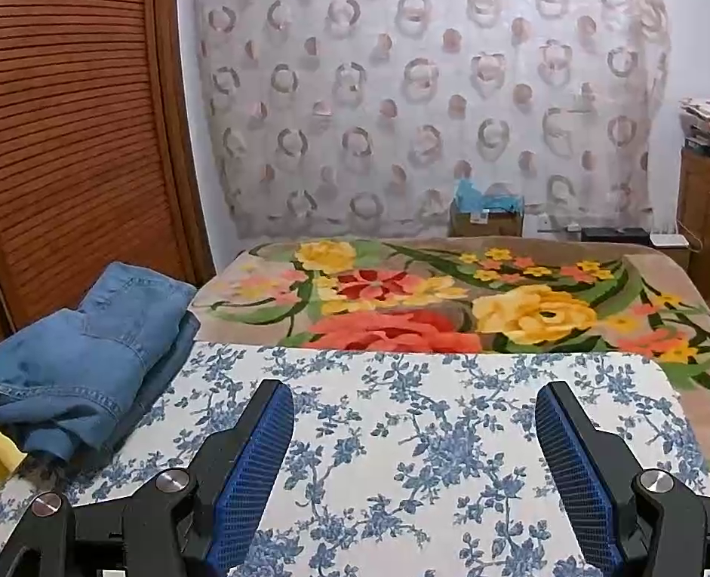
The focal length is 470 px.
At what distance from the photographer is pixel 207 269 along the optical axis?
1.601 metres

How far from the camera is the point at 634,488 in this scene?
7.1 cm

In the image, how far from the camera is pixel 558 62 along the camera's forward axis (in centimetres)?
175.1

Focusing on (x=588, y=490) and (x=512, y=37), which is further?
(x=512, y=37)

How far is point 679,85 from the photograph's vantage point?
1641 millimetres

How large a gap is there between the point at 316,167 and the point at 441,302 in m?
1.261

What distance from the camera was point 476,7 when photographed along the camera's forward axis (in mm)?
1737

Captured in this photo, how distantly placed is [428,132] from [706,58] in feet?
4.728

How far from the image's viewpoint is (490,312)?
1.105 metres

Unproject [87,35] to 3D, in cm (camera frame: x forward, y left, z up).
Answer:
(90.1, 68.8, 61.0)

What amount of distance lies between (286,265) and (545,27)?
150.4 cm

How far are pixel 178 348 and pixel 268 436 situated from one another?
489mm

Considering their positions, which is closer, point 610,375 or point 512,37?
point 610,375

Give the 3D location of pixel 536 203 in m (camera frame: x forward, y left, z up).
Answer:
(2.052, -0.847, 0.400)

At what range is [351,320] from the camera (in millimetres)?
1142

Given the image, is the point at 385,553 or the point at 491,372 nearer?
the point at 385,553

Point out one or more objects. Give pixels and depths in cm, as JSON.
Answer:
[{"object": "bright floral blanket", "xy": [456, 300], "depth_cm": 119.2}]

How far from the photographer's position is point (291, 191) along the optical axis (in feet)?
7.503
